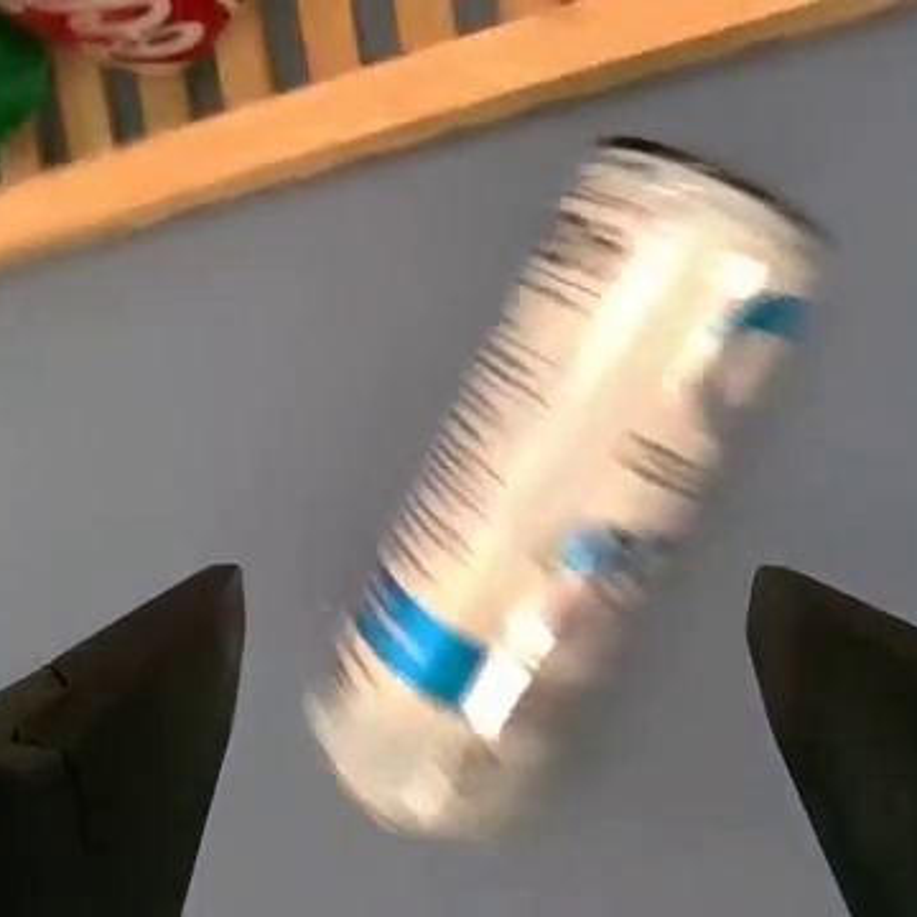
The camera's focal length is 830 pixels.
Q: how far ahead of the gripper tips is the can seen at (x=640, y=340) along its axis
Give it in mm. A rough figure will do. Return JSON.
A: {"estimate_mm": 65}
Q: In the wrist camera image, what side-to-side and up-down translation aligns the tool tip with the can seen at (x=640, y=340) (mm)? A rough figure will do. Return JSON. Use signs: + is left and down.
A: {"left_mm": -31, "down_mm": -22}
